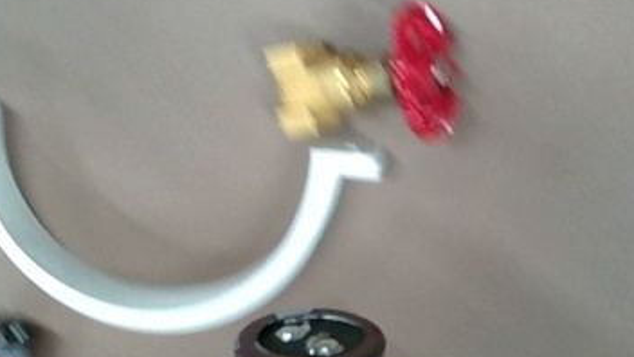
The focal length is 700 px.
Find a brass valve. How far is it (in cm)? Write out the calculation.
Location: (326, 83)
Edges: (323, 43), (339, 124)
Apparent size = sqrt((339 - 323)**2 + (124 - 43)**2) = 83 px
Physical size ~ 3.3 cm
Depth = focal length * physical size / apparent size = 700 * 3.3 / 83 = 27.8 cm
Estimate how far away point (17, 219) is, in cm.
31.5
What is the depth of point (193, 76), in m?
0.302
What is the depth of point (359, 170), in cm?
28.2
